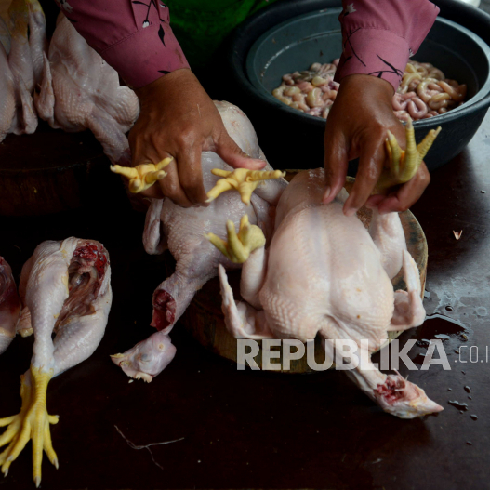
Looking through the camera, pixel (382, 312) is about 92.7 centimeters away.
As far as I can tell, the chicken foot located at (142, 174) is 95.8 centimeters from the camera.
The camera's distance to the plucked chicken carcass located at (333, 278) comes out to 92.5 centimeters.
